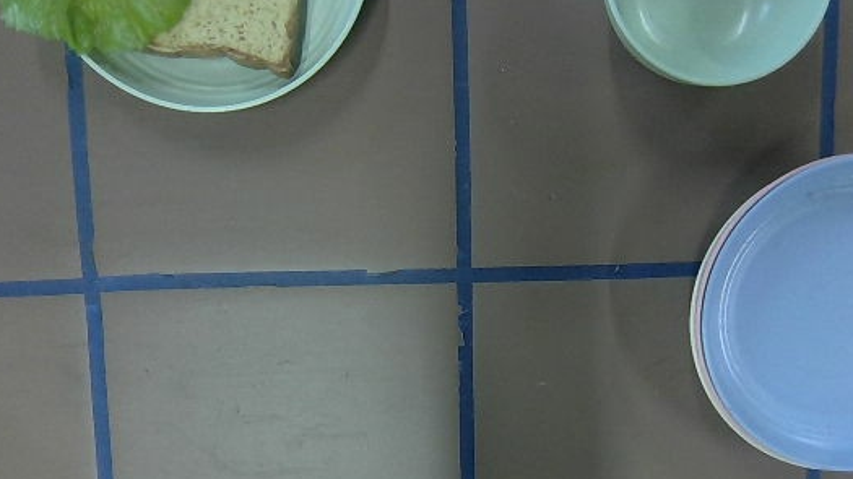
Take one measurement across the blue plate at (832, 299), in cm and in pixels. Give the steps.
Physical size ~ 19.9 cm
Edges: (832, 159), (832, 468)
Size in the image = 468 - 159 = 309 px
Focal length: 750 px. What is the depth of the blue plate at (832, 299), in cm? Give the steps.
Distance from the camera = focal length * physical size / size in the image = 750 * 19.9 / 309 = 48.3 cm
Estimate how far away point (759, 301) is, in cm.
49.9
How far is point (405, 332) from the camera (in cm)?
50.0
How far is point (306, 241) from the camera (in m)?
0.49
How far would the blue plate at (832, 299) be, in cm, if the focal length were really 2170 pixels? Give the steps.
Distance from the camera = focal length * physical size / size in the image = 2170 * 19.9 / 309 = 139.8 cm
